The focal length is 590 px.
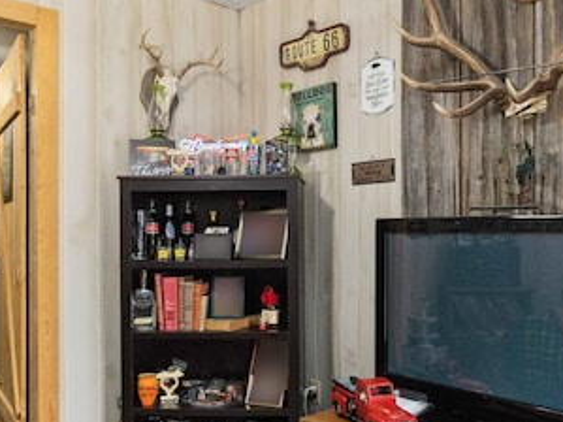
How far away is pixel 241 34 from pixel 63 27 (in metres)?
0.93

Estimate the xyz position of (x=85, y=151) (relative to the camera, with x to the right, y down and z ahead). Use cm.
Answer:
(-87, -26, 276)

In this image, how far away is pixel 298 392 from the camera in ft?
8.06

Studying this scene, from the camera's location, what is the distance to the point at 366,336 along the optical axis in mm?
2519

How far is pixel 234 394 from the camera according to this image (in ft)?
8.62

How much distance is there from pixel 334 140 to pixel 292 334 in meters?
0.89

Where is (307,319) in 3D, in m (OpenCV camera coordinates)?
(0.13, 0.52, 2.80)

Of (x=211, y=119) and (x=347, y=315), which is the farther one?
(x=211, y=119)

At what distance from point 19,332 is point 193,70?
153 centimetres

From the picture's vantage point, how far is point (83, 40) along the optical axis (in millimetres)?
2786

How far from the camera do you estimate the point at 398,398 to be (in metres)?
2.03

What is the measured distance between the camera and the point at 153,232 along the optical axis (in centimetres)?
261

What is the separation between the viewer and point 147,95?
293cm

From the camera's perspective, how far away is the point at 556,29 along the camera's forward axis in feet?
6.38

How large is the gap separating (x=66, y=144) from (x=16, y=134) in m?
0.35

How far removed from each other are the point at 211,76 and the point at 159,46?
1.01 ft

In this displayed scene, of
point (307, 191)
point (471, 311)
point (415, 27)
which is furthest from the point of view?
point (307, 191)

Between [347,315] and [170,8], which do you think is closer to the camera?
[347,315]

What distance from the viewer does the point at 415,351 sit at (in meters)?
1.99

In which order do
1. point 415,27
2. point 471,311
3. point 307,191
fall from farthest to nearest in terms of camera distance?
point 307,191 > point 415,27 > point 471,311

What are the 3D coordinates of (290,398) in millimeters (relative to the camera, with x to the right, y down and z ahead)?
(42, 796, 2443)

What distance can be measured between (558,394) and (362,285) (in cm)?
106
